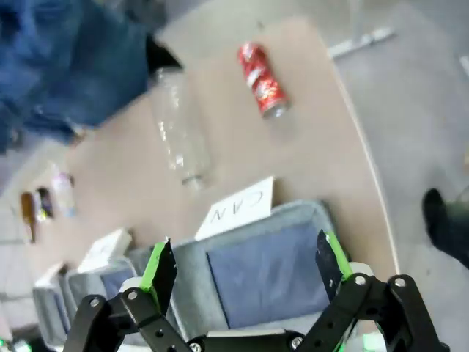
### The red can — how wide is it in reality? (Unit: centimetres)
4.8 cm

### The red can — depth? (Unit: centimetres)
43.3 cm

